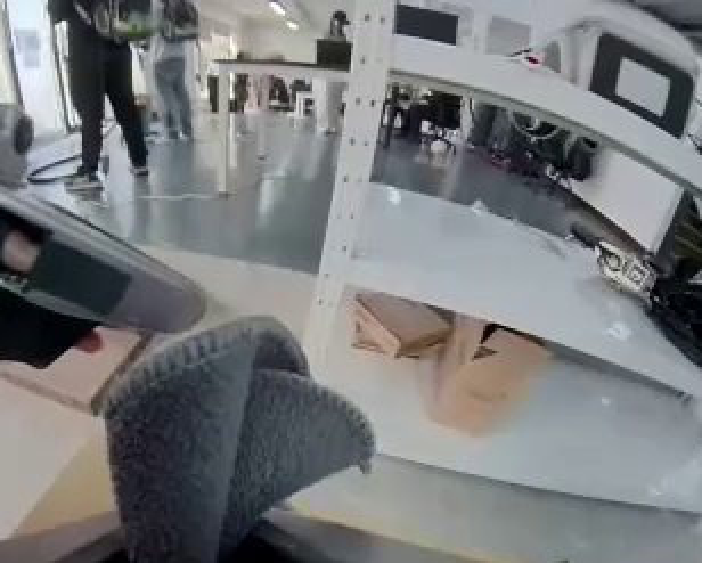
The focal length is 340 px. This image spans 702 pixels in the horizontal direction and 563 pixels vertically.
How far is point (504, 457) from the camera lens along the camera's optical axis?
1.00 meters

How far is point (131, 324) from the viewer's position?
0.12 m

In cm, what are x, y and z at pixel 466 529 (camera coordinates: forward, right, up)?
(93.8, 40.3, -70.2)

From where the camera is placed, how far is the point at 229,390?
0.213 ft

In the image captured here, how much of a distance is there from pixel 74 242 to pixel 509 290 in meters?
0.78

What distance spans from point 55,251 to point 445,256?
0.78 m

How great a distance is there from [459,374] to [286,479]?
0.93 meters

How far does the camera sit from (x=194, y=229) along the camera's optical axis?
1591 mm

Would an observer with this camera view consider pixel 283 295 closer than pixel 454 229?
No

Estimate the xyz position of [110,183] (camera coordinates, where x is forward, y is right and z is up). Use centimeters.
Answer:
(196.3, -156.8, 75.4)

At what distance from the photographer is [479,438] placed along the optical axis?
1.03 m

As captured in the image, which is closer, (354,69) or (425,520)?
(354,69)

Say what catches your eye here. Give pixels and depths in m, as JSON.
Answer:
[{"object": "cloth", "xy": [213, 431], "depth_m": 0.060}]

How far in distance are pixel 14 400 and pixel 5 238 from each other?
1.25 metres

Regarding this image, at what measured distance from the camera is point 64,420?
762mm

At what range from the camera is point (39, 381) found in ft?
2.59

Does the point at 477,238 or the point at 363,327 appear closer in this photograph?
the point at 477,238

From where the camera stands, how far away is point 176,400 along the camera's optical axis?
59 mm
